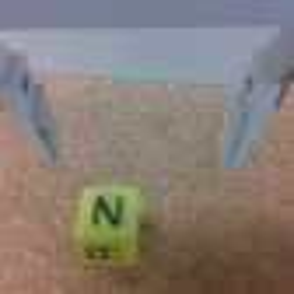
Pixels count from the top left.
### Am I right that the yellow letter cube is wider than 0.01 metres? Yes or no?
Yes.

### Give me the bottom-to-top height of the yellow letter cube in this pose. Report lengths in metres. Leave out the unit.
0.034

